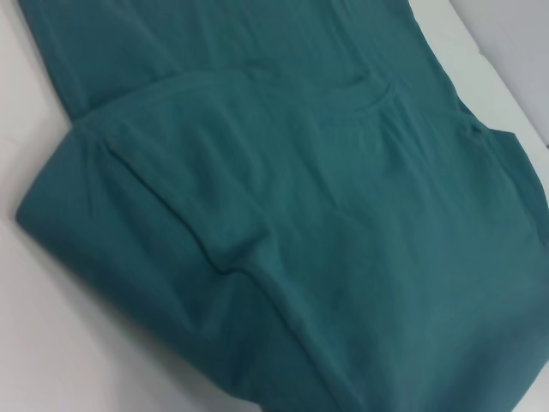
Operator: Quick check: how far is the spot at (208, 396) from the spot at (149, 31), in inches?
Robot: about 7.8 inches
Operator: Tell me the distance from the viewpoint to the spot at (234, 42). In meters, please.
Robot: about 0.349 meters
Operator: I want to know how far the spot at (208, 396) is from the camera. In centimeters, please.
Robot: about 20.8 centimeters
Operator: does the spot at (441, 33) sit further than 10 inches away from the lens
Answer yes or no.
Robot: yes
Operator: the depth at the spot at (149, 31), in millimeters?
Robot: about 294 millimeters
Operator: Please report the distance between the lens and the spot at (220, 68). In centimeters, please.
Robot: about 32.1 centimeters
